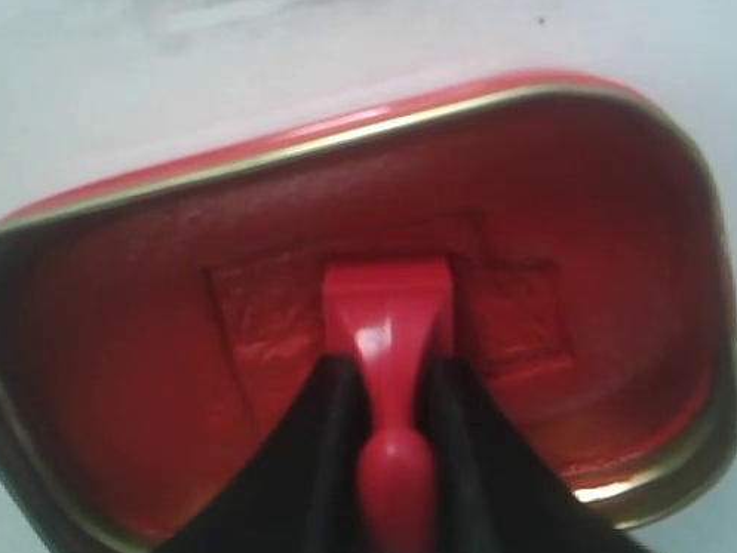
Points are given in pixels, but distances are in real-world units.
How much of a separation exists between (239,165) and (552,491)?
2.87 inches

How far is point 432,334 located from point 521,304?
0.028 meters

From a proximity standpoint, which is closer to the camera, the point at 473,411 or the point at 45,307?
the point at 473,411

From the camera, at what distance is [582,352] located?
0.139m

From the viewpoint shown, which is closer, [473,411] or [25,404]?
[473,411]

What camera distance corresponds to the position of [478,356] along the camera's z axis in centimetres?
13.9

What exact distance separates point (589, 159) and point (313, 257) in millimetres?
52

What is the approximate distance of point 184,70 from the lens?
11.4 centimetres

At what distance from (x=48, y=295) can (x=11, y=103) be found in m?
0.036

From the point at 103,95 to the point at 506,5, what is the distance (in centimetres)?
6.5

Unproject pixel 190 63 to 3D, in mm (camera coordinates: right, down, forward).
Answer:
(-28, -33, 114)

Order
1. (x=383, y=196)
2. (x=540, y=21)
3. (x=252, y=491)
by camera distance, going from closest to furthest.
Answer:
(x=252, y=491) → (x=540, y=21) → (x=383, y=196)

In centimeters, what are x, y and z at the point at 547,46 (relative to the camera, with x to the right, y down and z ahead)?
(2.7, -3.5, 10.9)

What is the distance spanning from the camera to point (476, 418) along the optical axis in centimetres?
9.6

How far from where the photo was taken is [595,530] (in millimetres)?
73

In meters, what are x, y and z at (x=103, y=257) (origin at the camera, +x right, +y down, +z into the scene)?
(-0.048, -0.004, 0.134)

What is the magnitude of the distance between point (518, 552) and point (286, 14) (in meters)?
0.081

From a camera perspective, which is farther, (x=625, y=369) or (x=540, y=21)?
(x=625, y=369)

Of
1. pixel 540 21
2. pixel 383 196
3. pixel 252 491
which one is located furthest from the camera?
pixel 383 196

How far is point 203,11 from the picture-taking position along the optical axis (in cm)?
11.0

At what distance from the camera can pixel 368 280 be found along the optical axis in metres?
0.121

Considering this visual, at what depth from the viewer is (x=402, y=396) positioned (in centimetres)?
10.9

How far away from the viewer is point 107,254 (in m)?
0.133
